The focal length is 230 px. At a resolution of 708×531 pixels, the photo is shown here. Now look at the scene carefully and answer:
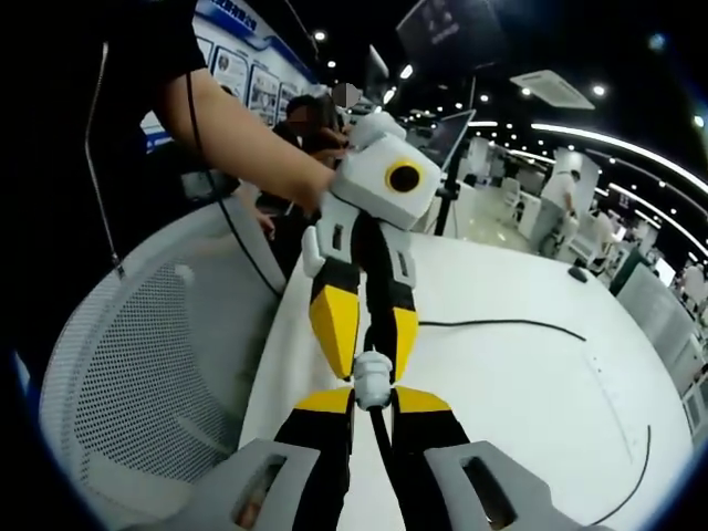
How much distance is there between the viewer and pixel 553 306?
0.435 metres

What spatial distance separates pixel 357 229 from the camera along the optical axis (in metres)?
0.191

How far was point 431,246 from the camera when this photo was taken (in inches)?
23.98

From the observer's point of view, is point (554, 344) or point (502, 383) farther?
point (554, 344)

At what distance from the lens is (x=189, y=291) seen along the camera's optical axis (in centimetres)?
19.5

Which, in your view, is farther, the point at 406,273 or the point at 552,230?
the point at 552,230

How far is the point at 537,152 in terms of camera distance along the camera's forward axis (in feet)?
13.108

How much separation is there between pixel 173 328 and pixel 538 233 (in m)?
4.328

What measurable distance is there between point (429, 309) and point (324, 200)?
280 millimetres

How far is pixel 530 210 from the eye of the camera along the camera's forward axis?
341.9 cm

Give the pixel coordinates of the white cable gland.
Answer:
(373, 376)

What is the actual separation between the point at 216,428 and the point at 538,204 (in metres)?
4.621

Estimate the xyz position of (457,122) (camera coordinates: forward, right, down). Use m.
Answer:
(0.563, 0.289, -0.464)

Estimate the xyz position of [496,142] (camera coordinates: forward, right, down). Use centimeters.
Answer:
(456.0, 339.4, -336.2)

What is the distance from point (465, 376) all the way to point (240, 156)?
1.284 ft

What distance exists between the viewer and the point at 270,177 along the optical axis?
9.45 inches

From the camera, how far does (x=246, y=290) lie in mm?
284

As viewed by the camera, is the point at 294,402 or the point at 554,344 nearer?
the point at 294,402
